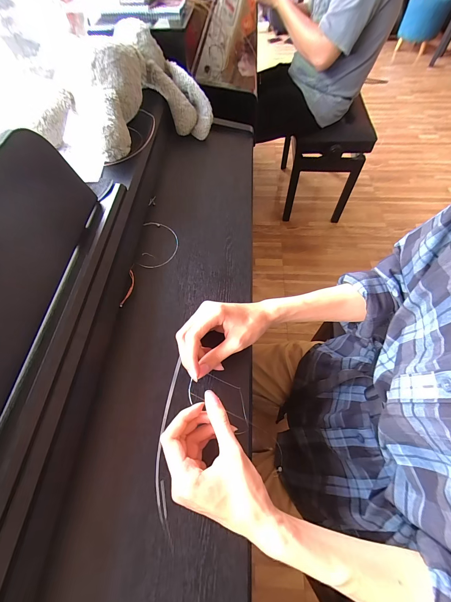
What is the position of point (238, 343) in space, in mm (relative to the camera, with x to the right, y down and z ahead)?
(16, 52, 318)

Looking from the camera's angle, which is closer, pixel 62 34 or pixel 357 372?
pixel 357 372

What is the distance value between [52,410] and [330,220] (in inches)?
61.37

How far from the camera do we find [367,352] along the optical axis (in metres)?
0.460

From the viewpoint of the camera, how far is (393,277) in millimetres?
374

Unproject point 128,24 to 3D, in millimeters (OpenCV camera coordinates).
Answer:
(-200, -569, 535)

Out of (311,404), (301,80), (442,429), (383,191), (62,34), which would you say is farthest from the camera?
(383,191)

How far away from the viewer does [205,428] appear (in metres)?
0.285

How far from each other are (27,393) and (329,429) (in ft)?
1.361

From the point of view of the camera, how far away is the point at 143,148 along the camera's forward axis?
18.57 inches

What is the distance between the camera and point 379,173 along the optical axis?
1649 millimetres

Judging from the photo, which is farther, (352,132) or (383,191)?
(383,191)

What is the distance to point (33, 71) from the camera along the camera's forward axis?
3.163 feet

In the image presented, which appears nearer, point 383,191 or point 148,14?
point 148,14

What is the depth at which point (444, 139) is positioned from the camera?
5.971 feet

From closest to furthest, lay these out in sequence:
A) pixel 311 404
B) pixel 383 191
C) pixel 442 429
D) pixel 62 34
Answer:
pixel 442 429
pixel 311 404
pixel 62 34
pixel 383 191

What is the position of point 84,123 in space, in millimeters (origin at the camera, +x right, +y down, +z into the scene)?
(-250, -314, 460)

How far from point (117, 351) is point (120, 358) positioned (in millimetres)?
12

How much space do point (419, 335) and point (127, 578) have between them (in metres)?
0.398

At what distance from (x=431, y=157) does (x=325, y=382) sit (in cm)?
205.1

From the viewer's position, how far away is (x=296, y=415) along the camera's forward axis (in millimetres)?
503

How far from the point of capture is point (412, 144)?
178.4cm

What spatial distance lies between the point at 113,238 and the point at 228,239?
0.195 meters
